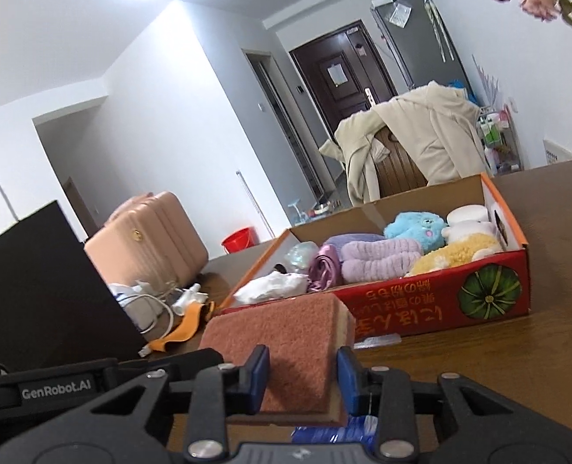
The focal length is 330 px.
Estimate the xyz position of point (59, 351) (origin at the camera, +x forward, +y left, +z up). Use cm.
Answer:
(36.8, 33.6, -16.0)

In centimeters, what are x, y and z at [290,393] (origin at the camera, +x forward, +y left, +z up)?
(11.1, -0.1, -6.0)

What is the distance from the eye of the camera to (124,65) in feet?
9.247

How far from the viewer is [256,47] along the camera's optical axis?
349.2 cm

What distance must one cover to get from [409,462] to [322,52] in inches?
190.47

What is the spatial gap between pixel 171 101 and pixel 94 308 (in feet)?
9.413

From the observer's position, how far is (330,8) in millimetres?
3713

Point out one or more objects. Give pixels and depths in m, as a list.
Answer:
- box [433,307]: 0.251 m
- black paper bag [40,286]: 0.379 m

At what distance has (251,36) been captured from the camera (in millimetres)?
3459

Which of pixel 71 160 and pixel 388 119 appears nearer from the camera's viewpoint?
pixel 388 119

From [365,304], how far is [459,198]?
9.51 inches

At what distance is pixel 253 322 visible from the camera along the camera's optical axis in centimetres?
14.6

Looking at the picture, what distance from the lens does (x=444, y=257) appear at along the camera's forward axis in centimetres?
27.5

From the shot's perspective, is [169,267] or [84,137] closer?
[169,267]

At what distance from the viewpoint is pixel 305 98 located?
14.226ft

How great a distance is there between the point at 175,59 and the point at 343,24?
2.462 metres

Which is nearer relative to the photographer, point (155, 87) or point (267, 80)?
point (155, 87)

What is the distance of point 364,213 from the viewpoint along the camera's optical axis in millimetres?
476
